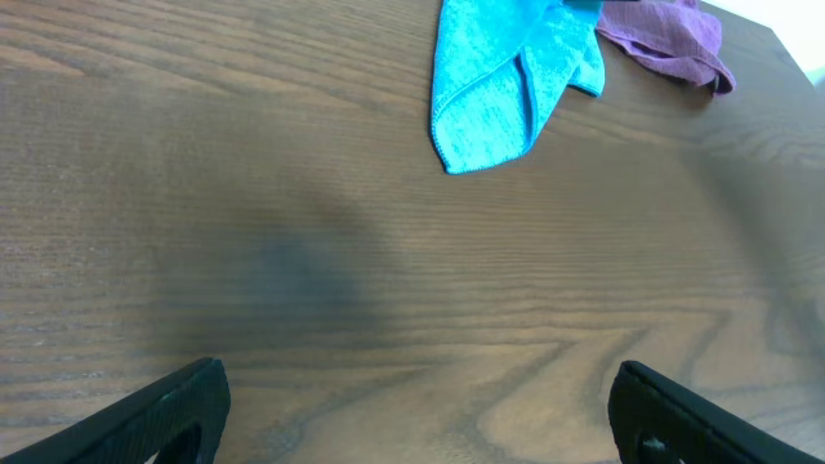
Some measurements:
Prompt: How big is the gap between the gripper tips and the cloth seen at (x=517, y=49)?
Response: approximately 370 millimeters

